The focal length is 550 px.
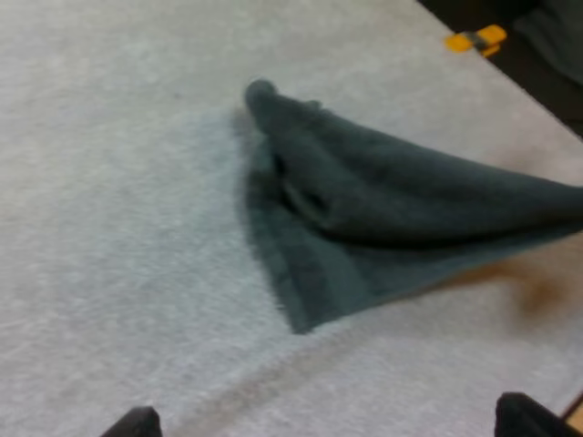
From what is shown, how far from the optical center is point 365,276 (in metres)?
0.418

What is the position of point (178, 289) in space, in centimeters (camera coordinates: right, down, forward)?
(-8.3, 4.2, 37.1)

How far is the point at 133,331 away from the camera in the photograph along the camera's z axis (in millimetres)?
347

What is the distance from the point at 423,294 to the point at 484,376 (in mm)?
72

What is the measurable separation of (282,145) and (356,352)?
167mm

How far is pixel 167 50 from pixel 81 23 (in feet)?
0.242

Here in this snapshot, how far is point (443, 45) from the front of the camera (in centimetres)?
63.2

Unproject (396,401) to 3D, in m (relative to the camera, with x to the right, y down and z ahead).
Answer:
(0.063, 0.116, 0.372)

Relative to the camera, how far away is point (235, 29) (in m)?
0.538

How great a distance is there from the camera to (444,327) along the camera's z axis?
41.8 centimetres

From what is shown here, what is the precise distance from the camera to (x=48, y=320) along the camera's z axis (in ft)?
1.101

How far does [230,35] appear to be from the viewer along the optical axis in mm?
531

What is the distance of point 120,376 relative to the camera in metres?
0.329

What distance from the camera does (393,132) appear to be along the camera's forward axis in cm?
52.5

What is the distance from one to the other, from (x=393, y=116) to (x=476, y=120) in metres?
0.099

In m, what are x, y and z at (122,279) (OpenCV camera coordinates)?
(-0.118, 0.034, 0.365)

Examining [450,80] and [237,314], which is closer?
[237,314]

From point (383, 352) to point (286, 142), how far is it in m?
0.174

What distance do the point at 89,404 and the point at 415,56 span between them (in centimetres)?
47.3
